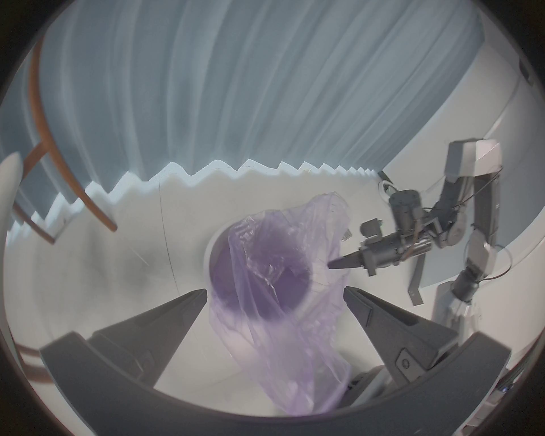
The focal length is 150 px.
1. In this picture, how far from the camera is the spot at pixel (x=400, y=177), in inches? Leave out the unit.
57.5
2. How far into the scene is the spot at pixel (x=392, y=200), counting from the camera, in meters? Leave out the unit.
0.209
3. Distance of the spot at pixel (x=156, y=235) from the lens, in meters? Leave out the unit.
0.423
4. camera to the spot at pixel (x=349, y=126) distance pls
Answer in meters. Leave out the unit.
0.739
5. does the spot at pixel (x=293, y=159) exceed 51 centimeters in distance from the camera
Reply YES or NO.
YES
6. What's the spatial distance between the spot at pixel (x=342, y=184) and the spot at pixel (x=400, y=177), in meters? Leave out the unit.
1.180
